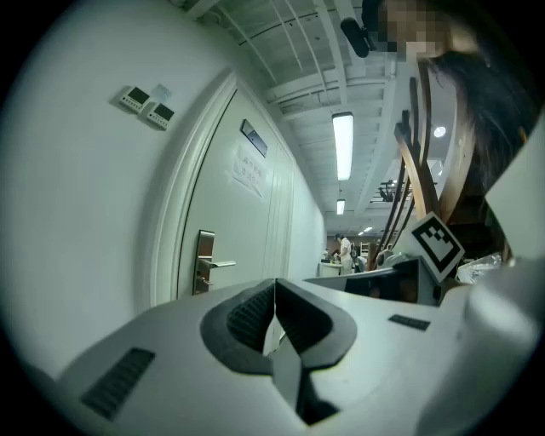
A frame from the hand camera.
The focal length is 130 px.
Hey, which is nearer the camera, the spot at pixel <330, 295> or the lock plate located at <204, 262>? The spot at pixel <330, 295>.
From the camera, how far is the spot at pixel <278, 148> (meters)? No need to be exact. Approx. 1.07 m.
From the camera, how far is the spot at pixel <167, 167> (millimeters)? Approx. 333 mm.
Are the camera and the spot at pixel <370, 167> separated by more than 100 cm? Yes.
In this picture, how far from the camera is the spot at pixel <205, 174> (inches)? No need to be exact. Approx. 19 in.
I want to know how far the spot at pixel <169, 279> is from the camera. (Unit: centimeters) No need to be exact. Approx. 33 cm.
